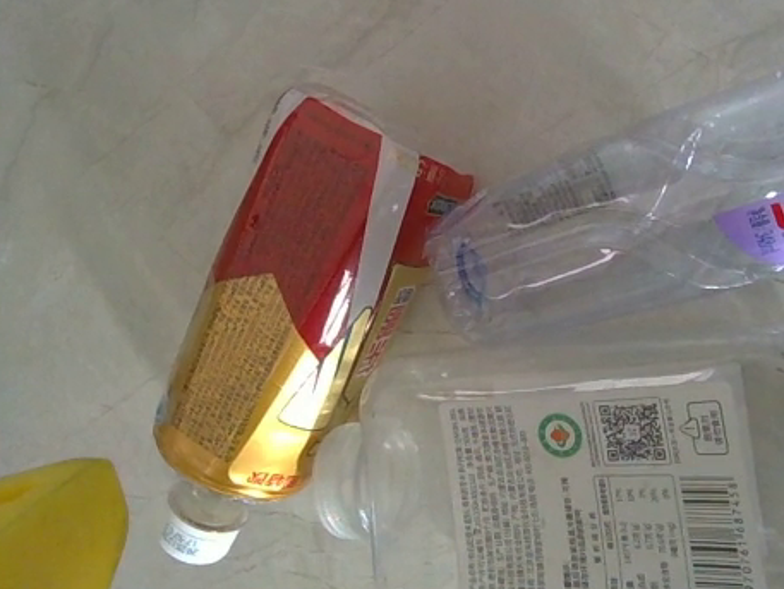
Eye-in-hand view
If the image is rotated 180 degrees, which side of the white label seen at x=592, y=493 does the red-and-gold bottle seen at x=302, y=320 end up on: left or right?
Right.

Which would a vertical shutter slit moving right-to-left across the frame expose first, the red-and-gold bottle seen at x=302, y=320 or the white label seen at x=592, y=493?
The white label.

